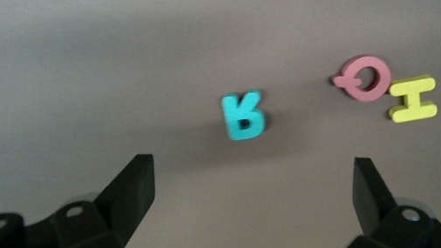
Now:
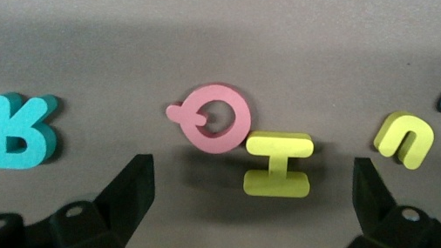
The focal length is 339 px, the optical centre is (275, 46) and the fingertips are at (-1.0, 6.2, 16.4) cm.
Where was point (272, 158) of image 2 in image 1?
[408, 95]
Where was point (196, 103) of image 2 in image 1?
[352, 72]
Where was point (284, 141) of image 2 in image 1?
[414, 83]
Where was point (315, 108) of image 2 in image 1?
[430, 55]
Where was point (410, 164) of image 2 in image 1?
out of view
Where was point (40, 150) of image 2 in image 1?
[260, 124]
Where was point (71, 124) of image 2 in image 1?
[273, 104]
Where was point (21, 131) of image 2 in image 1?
[244, 115]
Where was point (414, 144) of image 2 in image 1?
out of view
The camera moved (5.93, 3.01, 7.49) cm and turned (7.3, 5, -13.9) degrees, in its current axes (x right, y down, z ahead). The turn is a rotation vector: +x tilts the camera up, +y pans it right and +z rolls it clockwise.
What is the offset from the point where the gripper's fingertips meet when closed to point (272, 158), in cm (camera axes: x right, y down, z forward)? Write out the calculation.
Same point in image 1: (408, 95)
Lens distortion: small
With the camera's turn undone = (408, 95) rotated by (-7.3, -5, 13.9) degrees = (358, 165)
Disparity in x = 358 − 272 = 86 px
Pixels from centre = 358 − 275 = 83 px
Depth = (focal length × move right − pixels from centre × move ahead) ÷ disparity = (339 × 5.93 − 83 × 7.49) ÷ 86 = (2010.27 − 621.67) ÷ 86 = 1388.6 ÷ 86 = 16.1 cm
Right of the camera = (x − centre x) × depth ÷ focal length = (272 − 275) × 16.1 ÷ 339 = -0.1 cm
Down from the camera = (y − centre y) × depth ÷ focal length = (158 − 46) × 16.1 ÷ 339 = 5.3 cm
Offset = (right, down, depth) − fingertips = (-0.1, 5.3, 16.1) − (-1.0, 6.2, 16.4) = (0.9, -0.9, -0.3) cm
If I closed now, would that point be between the fingertips? yes
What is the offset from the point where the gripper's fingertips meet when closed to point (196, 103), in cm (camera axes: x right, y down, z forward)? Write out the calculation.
Same point in image 1: (352, 72)
Lens distortion: small
With the camera's turn undone = (352, 72) rotated by (-7.3, -5, 13.9) degrees = (309, 129)
Disparity in x = 309 − 196 = 113 px
Pixels from centre = 309 − 275 = 34 px
Depth = (focal length × move right − pixels from centre × move ahead) ÷ disparity = (339 × 5.93 − 34 × 7.49) ÷ 113 = (2010.27 − 254.66) ÷ 113 = 1755.61 ÷ 113 = 15.5 cm
Right of the camera = (x − centre x) × depth ÷ focal length = (196 − 275) × 15.5 ÷ 339 = -3.6 cm
Down from the camera = (y − centre y) × depth ÷ focal length = (103 − 46) × 15.5 ÷ 339 = 2.6 cm
Offset = (right, down, depth) − fingertips = (-3.6, 2.6, 15.5) − (-1.0, 6.2, 16.4) = (-2.6, -3.6, -0.9) cm
If I closed now, would that point be between the fingertips? no
